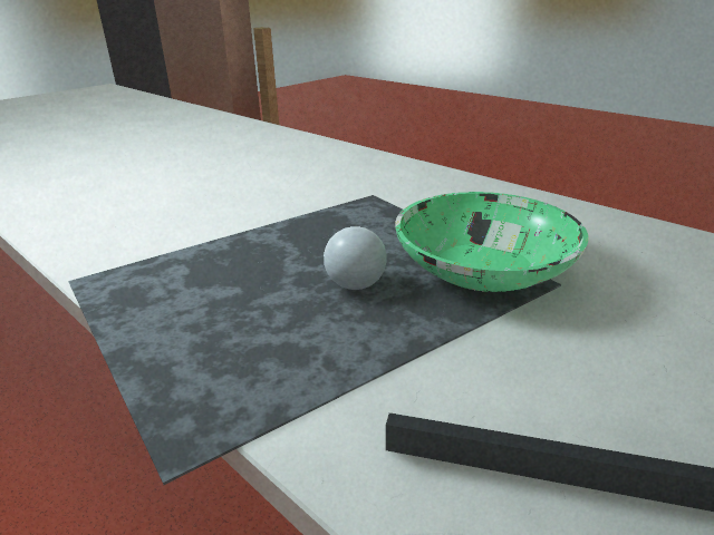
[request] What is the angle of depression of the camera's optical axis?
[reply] 29°
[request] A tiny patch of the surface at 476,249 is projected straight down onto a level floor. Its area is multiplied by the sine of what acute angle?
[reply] 89°
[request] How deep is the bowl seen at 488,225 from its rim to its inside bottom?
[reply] 0.042 metres
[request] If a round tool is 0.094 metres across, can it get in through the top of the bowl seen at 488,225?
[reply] yep
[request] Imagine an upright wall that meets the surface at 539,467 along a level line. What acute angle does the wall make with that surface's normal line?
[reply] 90°
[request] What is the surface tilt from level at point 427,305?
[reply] 0°
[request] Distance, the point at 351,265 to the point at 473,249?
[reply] 0.154 metres
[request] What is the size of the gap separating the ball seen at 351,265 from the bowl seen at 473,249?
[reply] 0.015 metres
